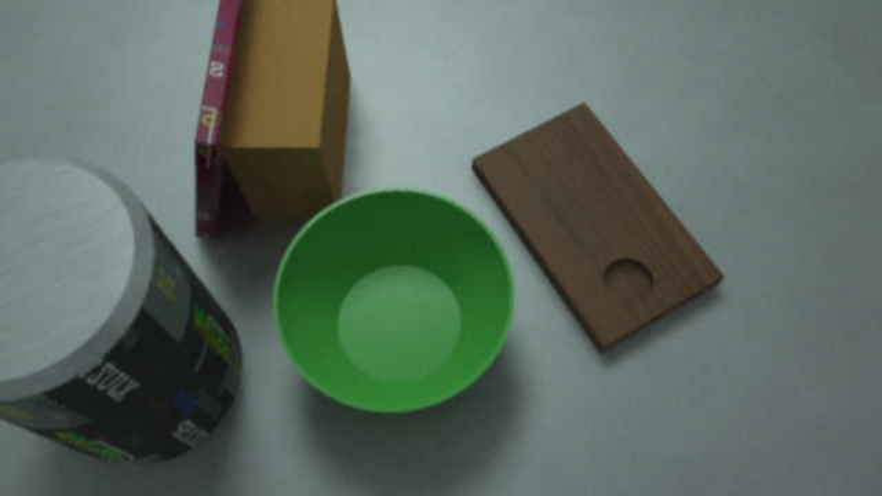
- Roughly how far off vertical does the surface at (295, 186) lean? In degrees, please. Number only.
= 0
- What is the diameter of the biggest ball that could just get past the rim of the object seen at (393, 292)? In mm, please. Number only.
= 85
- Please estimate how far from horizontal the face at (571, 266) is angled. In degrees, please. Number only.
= 0
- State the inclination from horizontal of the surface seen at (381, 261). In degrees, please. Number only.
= 50
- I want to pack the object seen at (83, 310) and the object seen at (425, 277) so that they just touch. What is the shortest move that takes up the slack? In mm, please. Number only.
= 20
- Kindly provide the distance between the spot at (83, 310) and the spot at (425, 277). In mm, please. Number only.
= 145
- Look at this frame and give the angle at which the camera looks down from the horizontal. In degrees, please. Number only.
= 65
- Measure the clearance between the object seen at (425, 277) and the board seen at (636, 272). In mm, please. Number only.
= 29
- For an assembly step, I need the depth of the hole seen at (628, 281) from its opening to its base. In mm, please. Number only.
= 5
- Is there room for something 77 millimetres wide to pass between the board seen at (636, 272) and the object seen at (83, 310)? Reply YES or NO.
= YES
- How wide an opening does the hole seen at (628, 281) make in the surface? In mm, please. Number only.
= 21
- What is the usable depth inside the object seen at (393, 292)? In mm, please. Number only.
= 32
